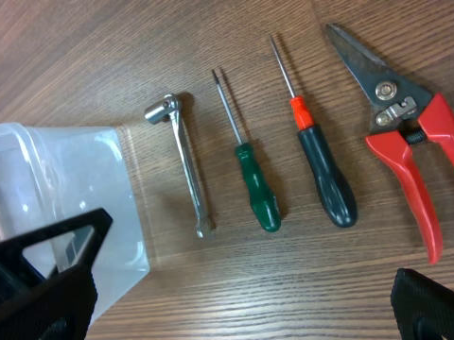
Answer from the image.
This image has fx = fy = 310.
Operator: If you read the image row by row starting at the top edge, which of the screwdriver located at column 263, row 202 or the pliers located at column 412, row 118 comes up first?
Robot: The pliers
Operator: If the picture were mirrored horizontally, on which side of the pliers located at column 412, row 118 would the screwdriver located at column 263, row 202 show up, right or left?
Robot: Right
